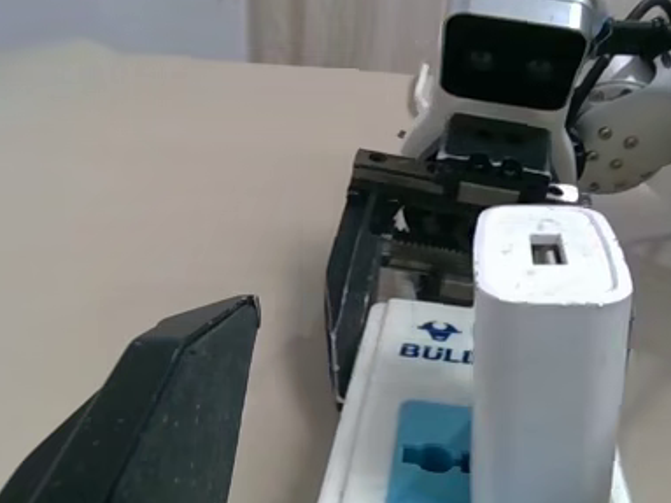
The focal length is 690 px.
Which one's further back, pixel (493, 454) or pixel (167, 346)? Of the pair pixel (493, 454) and pixel (167, 346), the one farther out is pixel (493, 454).
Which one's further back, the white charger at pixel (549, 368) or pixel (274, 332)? Of the pair the white charger at pixel (549, 368) and pixel (274, 332), the one farther out is pixel (274, 332).
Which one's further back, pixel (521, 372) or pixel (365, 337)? Of the pair pixel (521, 372) and pixel (365, 337), the one farther out is pixel (365, 337).
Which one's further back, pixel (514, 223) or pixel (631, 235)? Of the pair pixel (514, 223) and pixel (631, 235), the one farther out is pixel (631, 235).
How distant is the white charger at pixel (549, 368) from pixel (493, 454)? From pixel (493, 454) to the white charger at pixel (549, 368) it is 1.9 cm.
